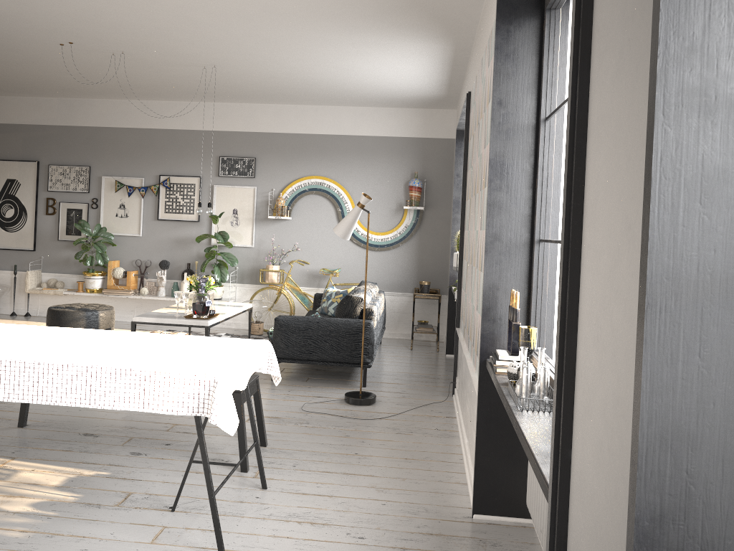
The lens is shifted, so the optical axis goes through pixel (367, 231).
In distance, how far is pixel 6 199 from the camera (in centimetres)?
873

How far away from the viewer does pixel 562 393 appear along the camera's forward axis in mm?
1376

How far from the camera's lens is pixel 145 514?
304cm

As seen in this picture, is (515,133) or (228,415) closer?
(228,415)

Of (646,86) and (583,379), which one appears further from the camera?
(583,379)

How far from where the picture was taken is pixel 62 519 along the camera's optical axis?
2.94m

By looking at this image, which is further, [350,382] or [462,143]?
[462,143]

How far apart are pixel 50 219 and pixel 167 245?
1692 millimetres

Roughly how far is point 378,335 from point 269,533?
374cm

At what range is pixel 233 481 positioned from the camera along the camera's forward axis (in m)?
3.47

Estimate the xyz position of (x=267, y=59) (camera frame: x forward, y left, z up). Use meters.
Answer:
(6.13, 0.97, 1.67)

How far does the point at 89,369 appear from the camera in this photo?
8.77 feet

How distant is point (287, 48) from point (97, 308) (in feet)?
12.7

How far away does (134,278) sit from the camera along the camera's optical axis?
8.42 metres

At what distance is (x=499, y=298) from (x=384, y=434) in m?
1.72

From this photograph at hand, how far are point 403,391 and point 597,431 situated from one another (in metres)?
4.51

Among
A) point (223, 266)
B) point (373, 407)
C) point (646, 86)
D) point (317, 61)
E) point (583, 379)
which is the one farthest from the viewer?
point (223, 266)

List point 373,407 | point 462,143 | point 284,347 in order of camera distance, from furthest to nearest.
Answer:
point 462,143, point 284,347, point 373,407

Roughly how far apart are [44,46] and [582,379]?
625cm

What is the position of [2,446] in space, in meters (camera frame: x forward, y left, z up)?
(3.82, 2.19, -1.29)

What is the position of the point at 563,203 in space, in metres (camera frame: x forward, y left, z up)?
(1.40, -0.43, 0.06)

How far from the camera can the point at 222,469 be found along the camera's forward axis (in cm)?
362

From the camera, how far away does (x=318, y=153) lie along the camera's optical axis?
8.36m
